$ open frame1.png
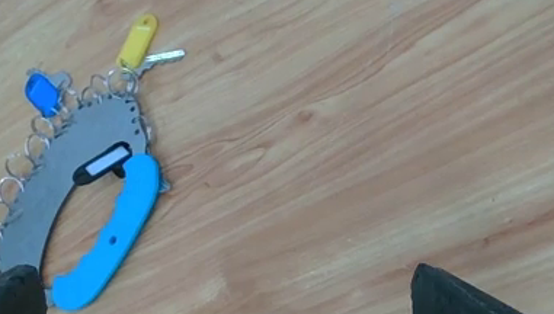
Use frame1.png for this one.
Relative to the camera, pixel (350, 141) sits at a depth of 36.5 cm.
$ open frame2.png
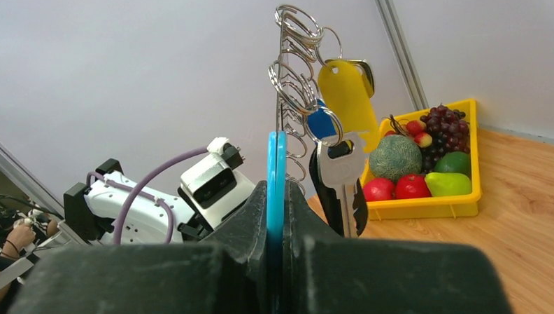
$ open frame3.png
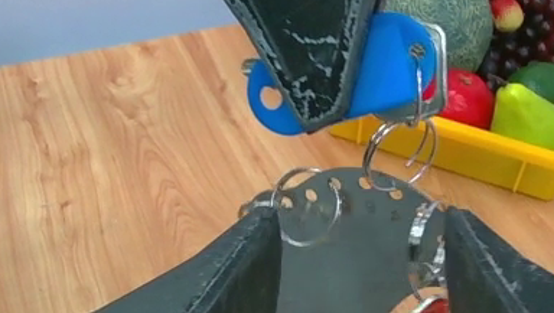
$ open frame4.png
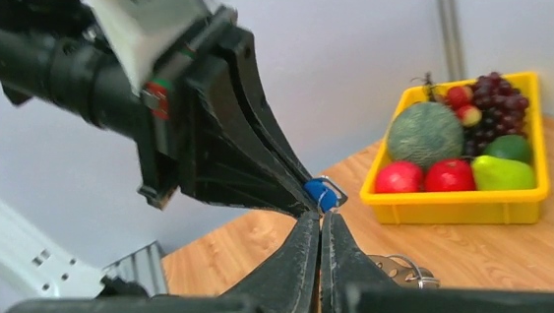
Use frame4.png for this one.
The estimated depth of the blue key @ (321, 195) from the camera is 25.0 cm.
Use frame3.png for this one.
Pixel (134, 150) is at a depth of 57.9 cm.
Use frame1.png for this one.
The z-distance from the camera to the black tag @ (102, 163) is 41.7 cm.
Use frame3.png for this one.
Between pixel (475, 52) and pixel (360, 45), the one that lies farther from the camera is pixel (475, 52).
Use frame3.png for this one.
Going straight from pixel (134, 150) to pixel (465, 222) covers 48.1 cm.
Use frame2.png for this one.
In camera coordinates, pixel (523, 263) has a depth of 46.0 cm.
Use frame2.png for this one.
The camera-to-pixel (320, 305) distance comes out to 3.0 cm.
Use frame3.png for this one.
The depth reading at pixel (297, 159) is 57.2 cm.
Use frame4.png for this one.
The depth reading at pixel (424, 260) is 53.5 cm.
